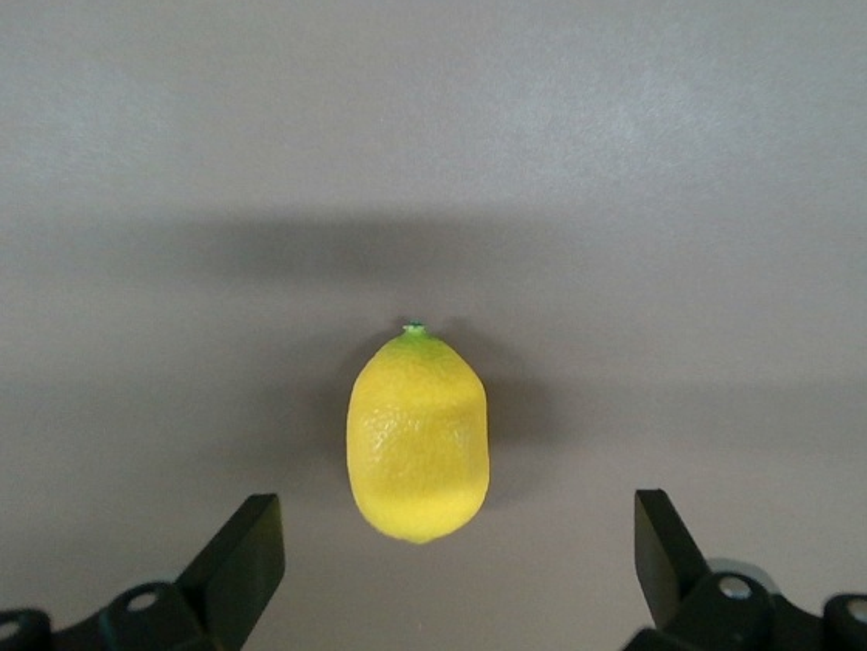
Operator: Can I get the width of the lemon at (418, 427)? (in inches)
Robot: 2.2 in
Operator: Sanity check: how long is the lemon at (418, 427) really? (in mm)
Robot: 91 mm
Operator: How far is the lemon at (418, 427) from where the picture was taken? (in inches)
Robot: 9.0 in
